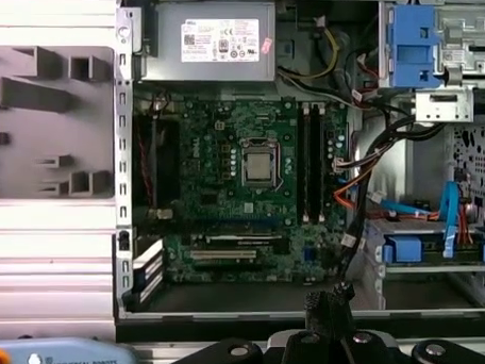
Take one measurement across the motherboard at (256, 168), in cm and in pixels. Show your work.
Physical size ≈ 24.3 cm
Edge pixels: (256, 100), (256, 281)
Apparent size = 281 - 100 = 181 px
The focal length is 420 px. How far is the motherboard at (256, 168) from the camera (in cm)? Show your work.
Distance from the camera = focal length * physical size / apparent size = 420 * 24.3 / 181 = 56.4 cm
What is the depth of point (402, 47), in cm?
42.0
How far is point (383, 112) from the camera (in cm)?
54.0
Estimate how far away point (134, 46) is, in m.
0.407
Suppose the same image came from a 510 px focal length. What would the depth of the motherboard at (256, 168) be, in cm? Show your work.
Distance from the camera = focal length * physical size / apparent size = 510 * 24.3 / 181 = 68.5 cm
